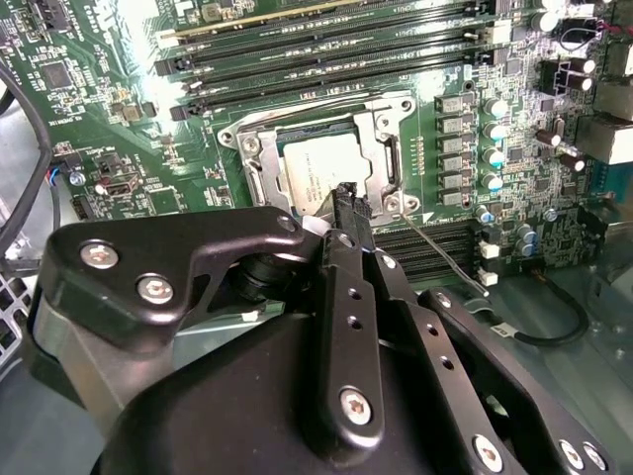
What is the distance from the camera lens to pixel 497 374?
95 mm

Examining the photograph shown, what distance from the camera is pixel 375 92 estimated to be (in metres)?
0.194

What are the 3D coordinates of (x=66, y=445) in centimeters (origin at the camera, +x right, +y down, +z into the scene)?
(-12.7, 10.8, 19.8)

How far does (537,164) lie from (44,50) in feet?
0.851

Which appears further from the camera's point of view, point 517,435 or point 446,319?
point 446,319

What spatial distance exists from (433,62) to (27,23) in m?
0.191

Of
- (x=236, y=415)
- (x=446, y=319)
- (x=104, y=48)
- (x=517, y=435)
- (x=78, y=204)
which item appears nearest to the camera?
(x=236, y=415)

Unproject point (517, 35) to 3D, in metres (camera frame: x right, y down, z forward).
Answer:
(0.096, -0.095, 0.184)

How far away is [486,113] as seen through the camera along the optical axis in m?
0.202

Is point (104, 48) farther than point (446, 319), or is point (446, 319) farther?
point (104, 48)

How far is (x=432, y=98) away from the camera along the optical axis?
0.198 m

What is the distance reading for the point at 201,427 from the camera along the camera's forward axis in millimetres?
58

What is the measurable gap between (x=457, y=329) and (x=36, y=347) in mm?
99

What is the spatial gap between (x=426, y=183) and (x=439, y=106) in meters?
0.043

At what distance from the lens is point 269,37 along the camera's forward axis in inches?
7.11

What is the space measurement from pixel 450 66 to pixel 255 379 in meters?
0.179

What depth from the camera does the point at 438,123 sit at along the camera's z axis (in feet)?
0.664

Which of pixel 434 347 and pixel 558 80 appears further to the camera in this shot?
pixel 558 80

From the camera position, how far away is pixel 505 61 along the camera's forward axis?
0.190 metres

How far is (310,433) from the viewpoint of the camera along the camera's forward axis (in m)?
0.063

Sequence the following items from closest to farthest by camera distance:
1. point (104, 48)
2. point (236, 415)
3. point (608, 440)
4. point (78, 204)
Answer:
1. point (236, 415)
2. point (608, 440)
3. point (104, 48)
4. point (78, 204)

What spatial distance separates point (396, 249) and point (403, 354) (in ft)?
0.500

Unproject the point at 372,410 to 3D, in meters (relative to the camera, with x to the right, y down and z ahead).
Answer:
(0.010, 0.029, 0.065)
